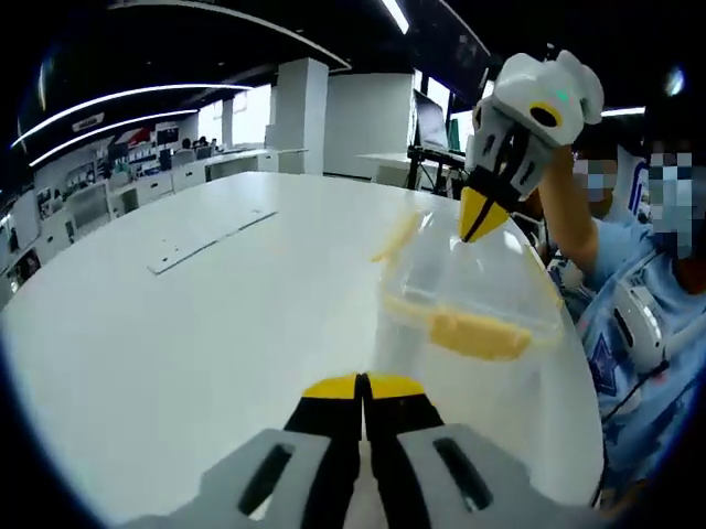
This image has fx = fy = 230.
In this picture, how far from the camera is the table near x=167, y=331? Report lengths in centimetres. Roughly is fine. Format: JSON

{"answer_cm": 17}

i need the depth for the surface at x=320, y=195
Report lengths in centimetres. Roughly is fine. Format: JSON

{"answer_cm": 63}

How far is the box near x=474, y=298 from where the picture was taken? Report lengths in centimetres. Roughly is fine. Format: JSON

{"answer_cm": 26}

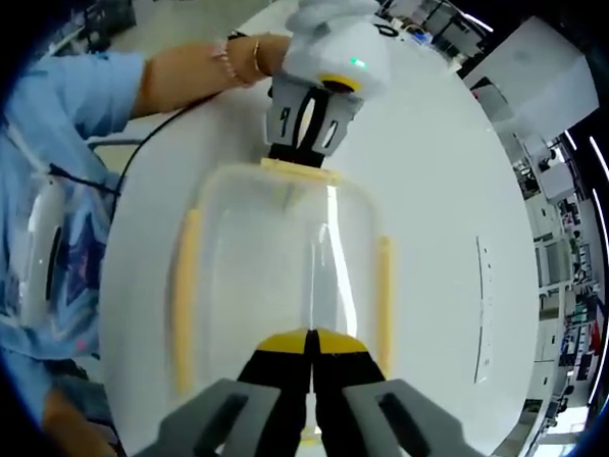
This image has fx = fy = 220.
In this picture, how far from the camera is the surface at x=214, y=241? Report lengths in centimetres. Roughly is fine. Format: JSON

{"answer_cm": 20}

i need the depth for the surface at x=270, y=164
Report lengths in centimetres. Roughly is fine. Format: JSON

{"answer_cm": 16}

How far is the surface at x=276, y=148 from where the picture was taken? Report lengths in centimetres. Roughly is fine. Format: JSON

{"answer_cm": 20}

